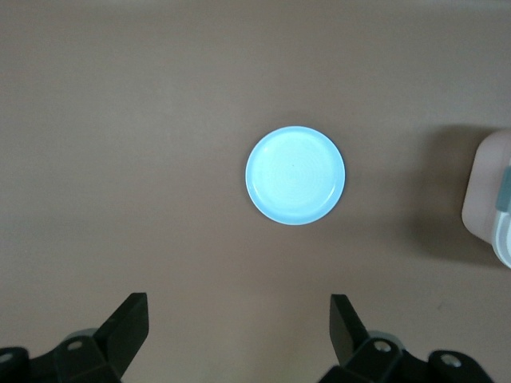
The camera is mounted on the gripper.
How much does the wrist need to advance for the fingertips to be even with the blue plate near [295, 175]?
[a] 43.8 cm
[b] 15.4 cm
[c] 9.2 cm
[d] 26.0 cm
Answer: a
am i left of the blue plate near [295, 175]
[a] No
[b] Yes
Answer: b
